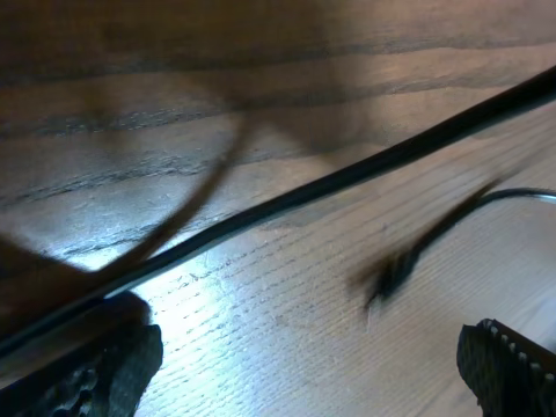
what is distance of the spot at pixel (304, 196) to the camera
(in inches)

Roughly 4.2 in from the viewpoint.

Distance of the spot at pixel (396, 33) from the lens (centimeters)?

Approximately 9.7 cm.

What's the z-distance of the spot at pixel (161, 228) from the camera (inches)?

I'd estimate 3.5 in.

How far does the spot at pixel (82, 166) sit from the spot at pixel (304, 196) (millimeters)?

About 54 mm, straight-line.

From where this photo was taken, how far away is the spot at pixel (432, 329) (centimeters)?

19.3 cm.

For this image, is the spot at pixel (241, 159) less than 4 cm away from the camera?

no

